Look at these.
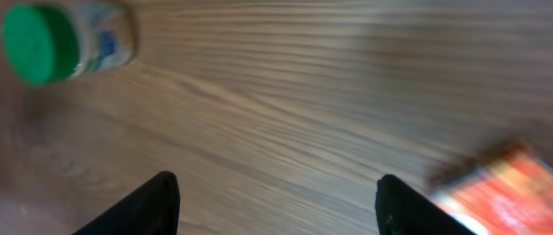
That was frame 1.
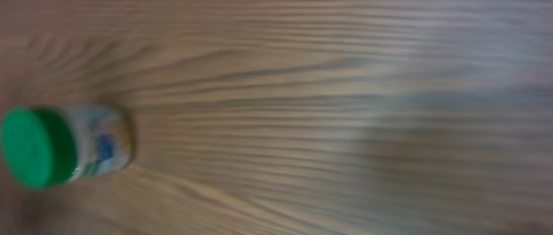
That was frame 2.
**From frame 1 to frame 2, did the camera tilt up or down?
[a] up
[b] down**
[a]

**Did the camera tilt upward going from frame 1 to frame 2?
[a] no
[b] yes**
[b]

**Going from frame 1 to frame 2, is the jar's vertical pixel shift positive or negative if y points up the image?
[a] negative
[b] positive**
[a]

